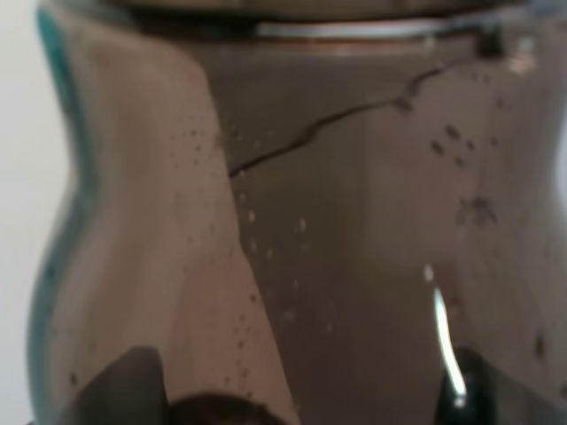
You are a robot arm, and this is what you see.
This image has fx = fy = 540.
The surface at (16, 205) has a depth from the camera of 22.2 centimetres.
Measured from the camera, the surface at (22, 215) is 22.3 centimetres away.
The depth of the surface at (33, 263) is 22.1 centimetres.
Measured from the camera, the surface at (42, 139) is 24.0 centimetres away.
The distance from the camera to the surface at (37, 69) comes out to 24.5 centimetres.
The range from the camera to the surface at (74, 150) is 24.4 centimetres.
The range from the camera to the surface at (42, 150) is 23.8 centimetres.
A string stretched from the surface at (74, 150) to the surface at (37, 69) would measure 4.0 centimetres.
